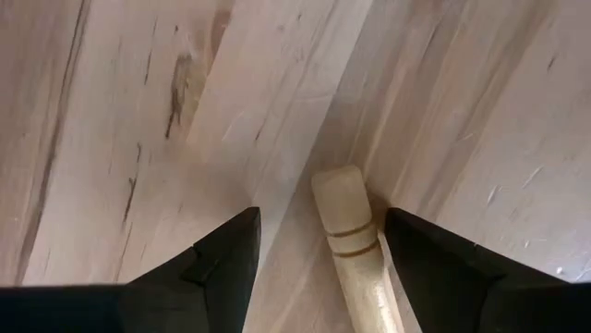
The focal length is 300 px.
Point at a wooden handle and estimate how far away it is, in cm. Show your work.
Pixel: (337, 185)
Opposite edges: (334, 260), (380, 247)
Span in pixels = √((380 − 334)² + (260 − 247)²) = 48 px
Real span ≈ 1.6 cm
Depth = focal length × real span / span in pixels = 300 × 1.6 / 48 = 10.0 cm
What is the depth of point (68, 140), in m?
0.111
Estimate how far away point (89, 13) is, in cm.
10.4
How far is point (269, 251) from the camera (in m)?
0.112
